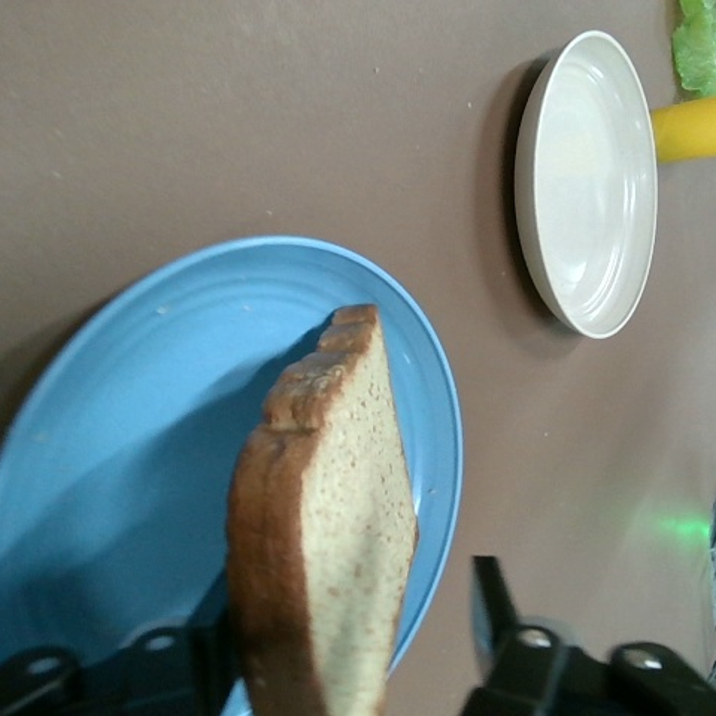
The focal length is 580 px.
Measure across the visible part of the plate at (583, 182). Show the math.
True size: about 18.9 cm
Opposite edges: (585, 33), (585, 334)
Size in the image = 334 - 33 = 301 px
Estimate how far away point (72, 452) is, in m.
0.166
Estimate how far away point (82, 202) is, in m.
0.174
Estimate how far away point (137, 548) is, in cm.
18.3
